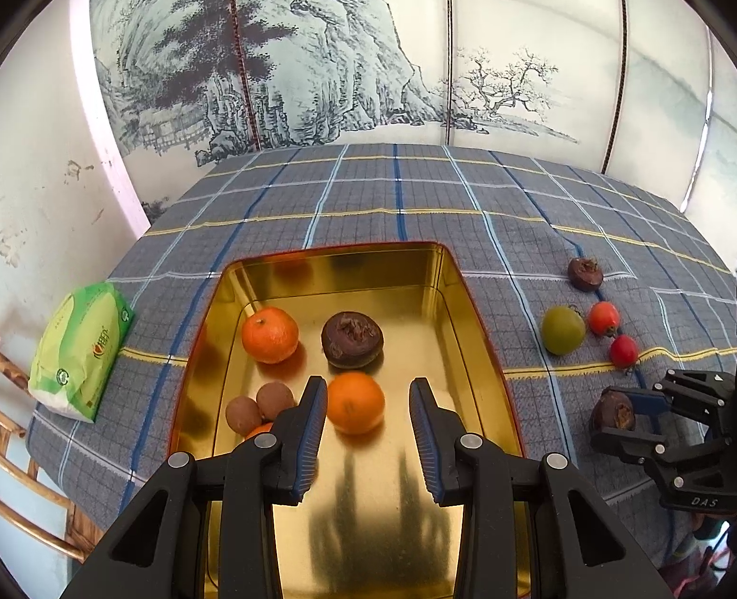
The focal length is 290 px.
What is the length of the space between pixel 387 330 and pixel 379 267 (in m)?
0.051

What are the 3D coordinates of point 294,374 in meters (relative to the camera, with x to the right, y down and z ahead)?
(-0.053, 0.054, 0.202)

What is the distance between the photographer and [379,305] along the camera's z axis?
243mm

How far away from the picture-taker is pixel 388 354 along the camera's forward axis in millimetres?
212

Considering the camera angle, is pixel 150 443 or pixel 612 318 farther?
pixel 612 318

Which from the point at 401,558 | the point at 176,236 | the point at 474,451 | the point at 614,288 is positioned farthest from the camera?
the point at 176,236

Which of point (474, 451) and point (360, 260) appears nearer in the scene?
point (474, 451)

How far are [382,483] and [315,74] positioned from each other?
30.07 inches

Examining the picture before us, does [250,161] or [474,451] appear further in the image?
[250,161]

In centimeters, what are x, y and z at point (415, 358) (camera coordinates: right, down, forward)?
(3.4, 4.2, 20.8)

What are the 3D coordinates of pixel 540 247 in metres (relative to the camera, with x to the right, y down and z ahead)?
(0.198, -0.061, 0.294)

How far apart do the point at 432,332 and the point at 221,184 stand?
1.581 ft

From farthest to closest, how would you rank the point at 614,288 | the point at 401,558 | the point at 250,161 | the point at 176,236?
the point at 250,161
the point at 176,236
the point at 614,288
the point at 401,558

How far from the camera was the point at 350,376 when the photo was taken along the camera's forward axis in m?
0.165

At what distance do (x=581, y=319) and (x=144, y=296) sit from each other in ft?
1.435

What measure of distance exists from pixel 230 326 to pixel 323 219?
18.6 centimetres

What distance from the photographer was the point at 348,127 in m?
0.648

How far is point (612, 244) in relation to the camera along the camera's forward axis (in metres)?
0.310

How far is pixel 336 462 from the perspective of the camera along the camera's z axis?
0.158 meters

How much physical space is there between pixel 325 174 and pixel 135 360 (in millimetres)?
390

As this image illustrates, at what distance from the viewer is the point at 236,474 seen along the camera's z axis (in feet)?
0.201

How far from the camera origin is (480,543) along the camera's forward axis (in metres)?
0.042

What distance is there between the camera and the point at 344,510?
0.448 feet
